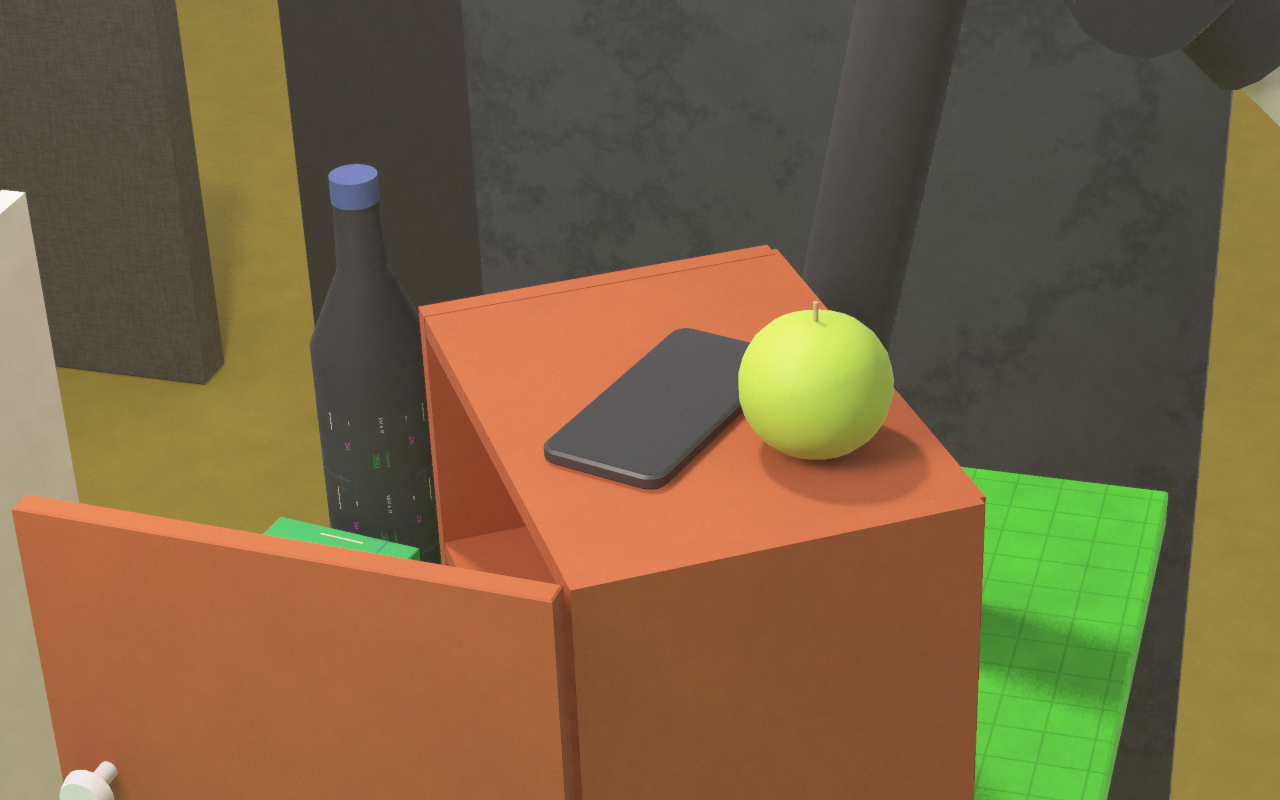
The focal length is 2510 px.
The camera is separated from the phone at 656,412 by 124.6 cm.
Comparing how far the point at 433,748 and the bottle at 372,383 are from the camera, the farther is the bottle at 372,383.
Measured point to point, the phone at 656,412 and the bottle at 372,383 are 36.2 cm apart.
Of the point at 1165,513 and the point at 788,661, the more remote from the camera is the point at 1165,513.
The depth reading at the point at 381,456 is 158.9 cm.
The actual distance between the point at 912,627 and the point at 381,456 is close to 49.4 cm.
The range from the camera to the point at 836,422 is 118.0 cm.
